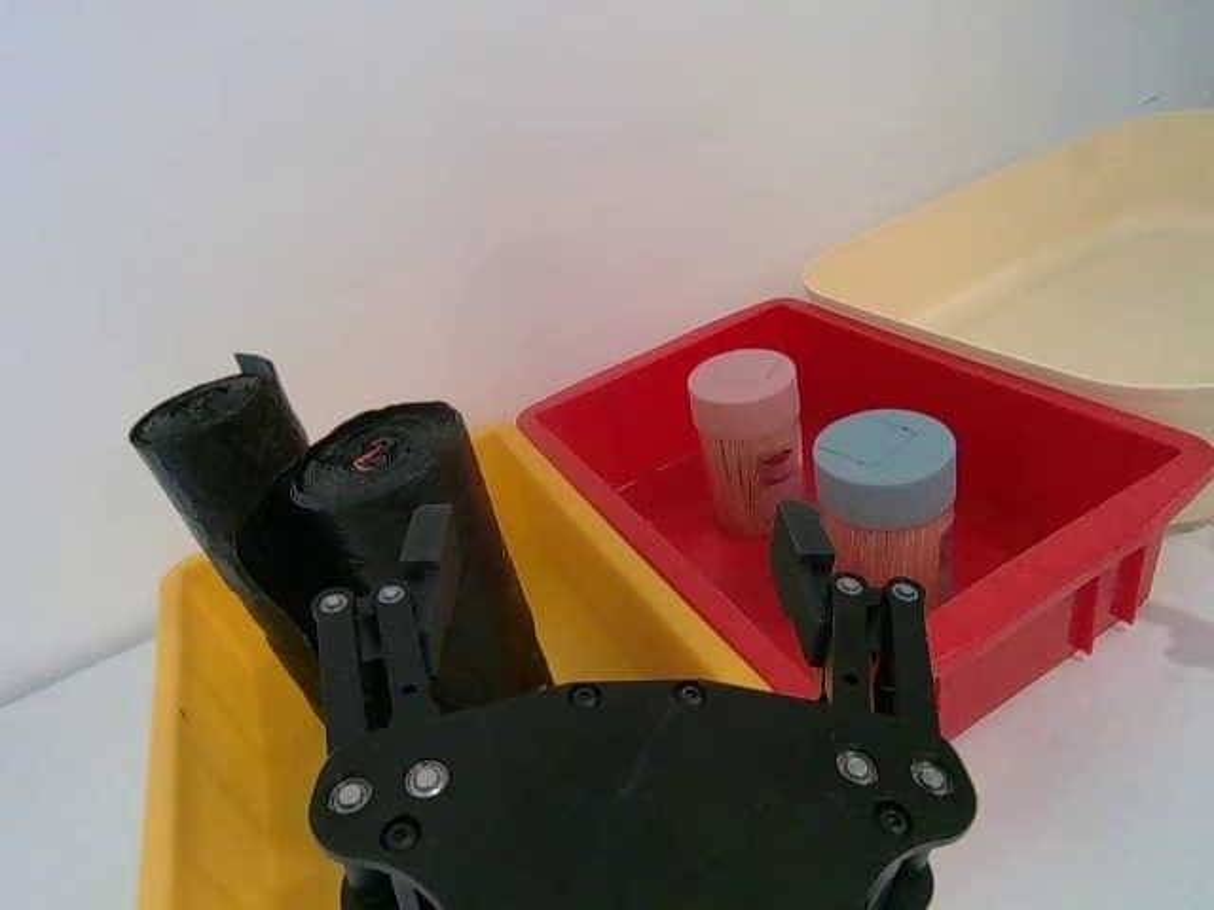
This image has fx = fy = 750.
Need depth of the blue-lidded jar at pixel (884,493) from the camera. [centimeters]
approx. 25.0 centimeters
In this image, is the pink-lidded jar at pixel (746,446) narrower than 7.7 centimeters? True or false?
true
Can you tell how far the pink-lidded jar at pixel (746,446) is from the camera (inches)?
approx. 13.0 inches
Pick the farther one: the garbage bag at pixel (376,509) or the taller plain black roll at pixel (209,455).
the taller plain black roll
